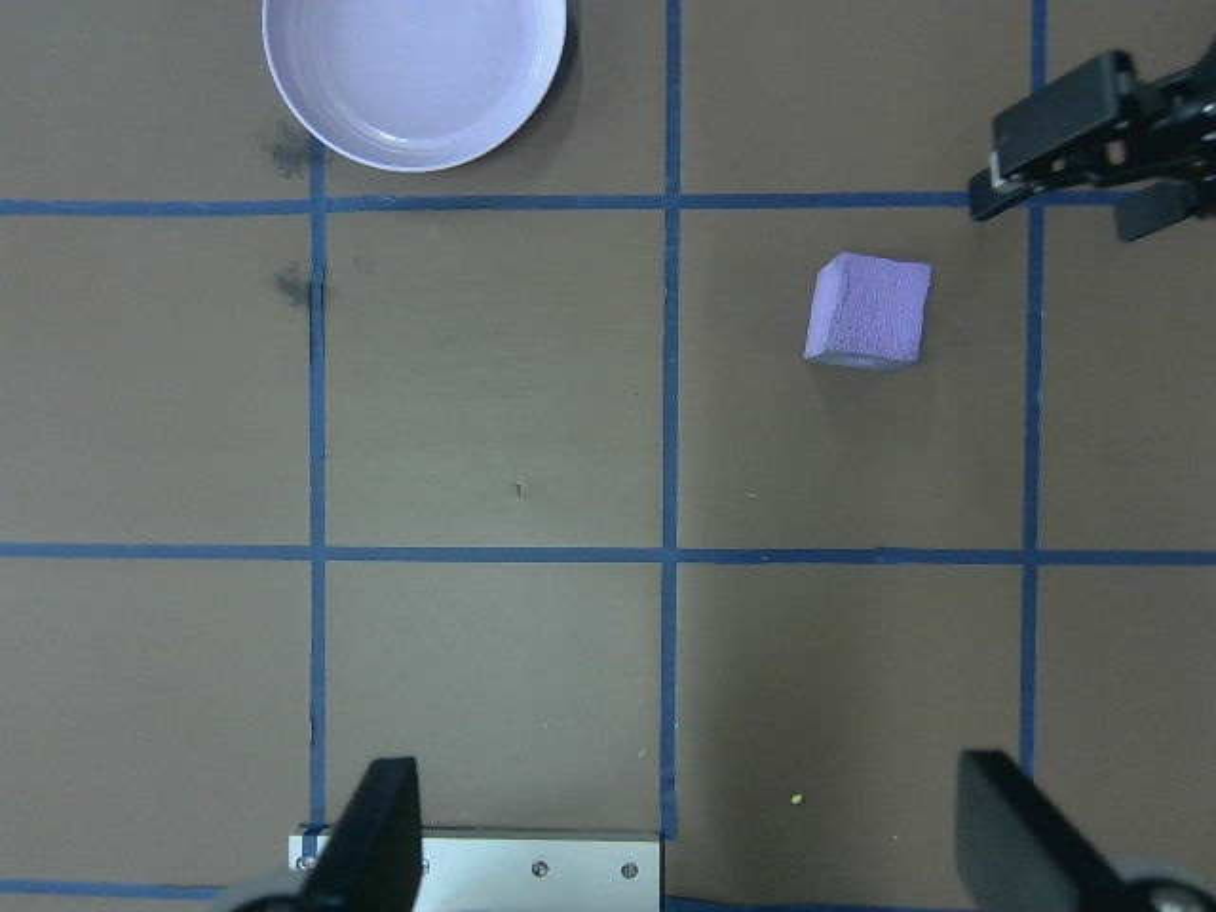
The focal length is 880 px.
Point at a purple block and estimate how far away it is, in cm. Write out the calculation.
Position in the image: (867, 308)
Endpoints: (814, 304), (923, 320)
Size in pixels = √((923 - 814)² + (320 - 304)²) = 110 px
True size ≈ 6.8 cm
Depth = focal length × true size / size in pixels = 880 × 6.8 / 110 = 54.4 cm
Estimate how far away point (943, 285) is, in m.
0.579
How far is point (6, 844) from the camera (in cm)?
61.0
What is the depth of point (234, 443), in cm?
59.8
